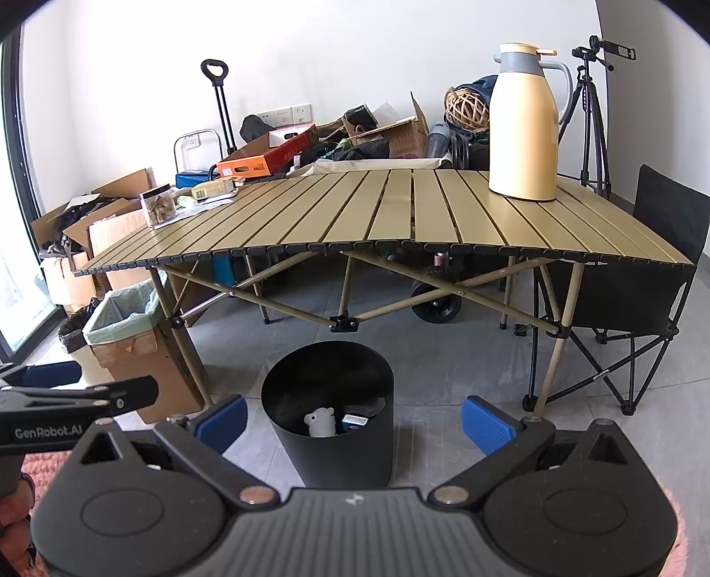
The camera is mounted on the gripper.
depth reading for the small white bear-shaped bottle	65 centimetres.
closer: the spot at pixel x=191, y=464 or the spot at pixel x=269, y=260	The spot at pixel x=191, y=464.
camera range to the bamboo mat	Bamboo mat not visible.
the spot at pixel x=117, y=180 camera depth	144 centimetres.
